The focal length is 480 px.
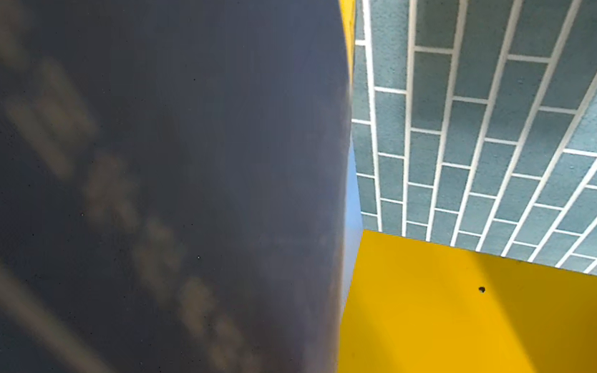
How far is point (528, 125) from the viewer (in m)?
0.495

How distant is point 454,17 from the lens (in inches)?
16.01

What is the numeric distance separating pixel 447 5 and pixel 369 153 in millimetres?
250

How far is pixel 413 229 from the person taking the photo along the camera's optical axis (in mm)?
788

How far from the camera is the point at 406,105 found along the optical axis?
0.525 meters

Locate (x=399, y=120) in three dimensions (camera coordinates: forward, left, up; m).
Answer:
(0.549, -0.115, 0.068)

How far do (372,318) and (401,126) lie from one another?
210 mm

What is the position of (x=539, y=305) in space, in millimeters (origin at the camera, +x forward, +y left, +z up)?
(446, -224, -105)

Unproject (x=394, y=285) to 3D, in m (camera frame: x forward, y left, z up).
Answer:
(0.482, -0.096, -0.094)

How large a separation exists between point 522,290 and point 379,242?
142 mm

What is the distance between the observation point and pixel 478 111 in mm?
497

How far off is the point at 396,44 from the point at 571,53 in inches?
5.77

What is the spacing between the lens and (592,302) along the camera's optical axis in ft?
1.434

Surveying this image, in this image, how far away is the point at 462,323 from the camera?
45.2 cm

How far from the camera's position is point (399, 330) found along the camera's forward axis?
46.1cm

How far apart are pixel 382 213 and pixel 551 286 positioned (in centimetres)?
34.0

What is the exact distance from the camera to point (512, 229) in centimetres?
69.0
